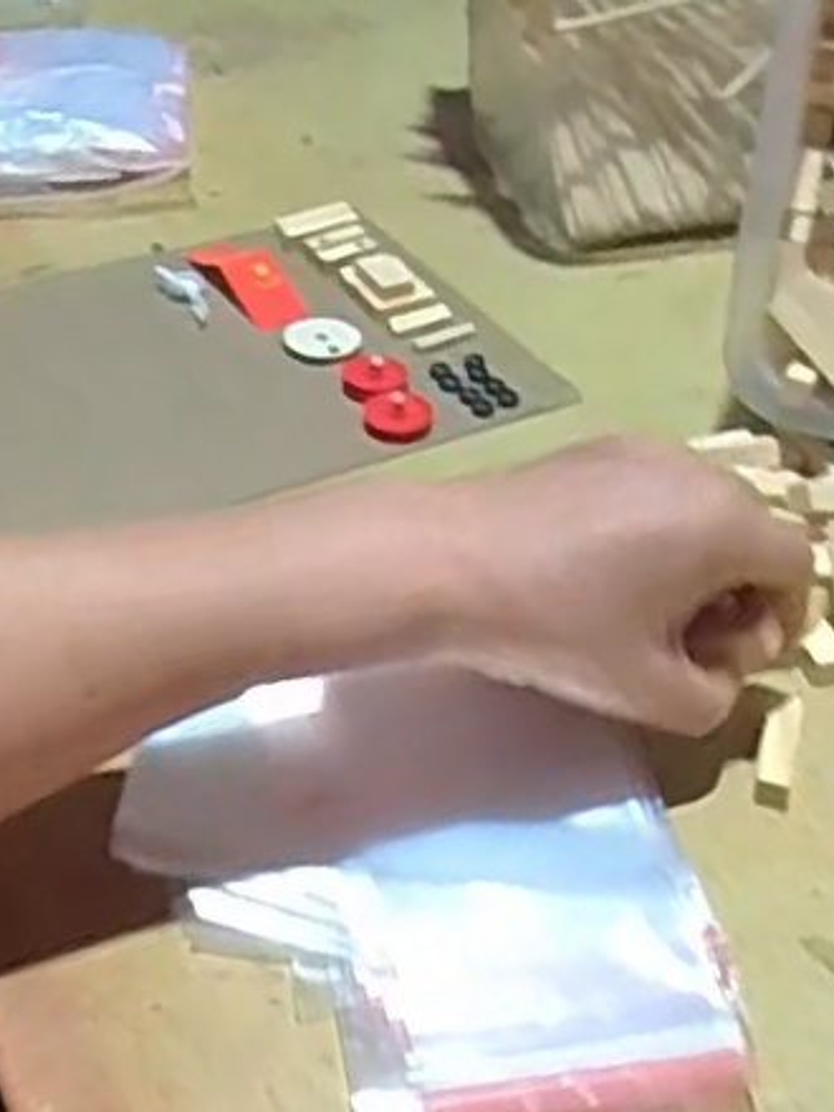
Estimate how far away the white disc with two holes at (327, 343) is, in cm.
64.0
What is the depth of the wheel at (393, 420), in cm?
58.8
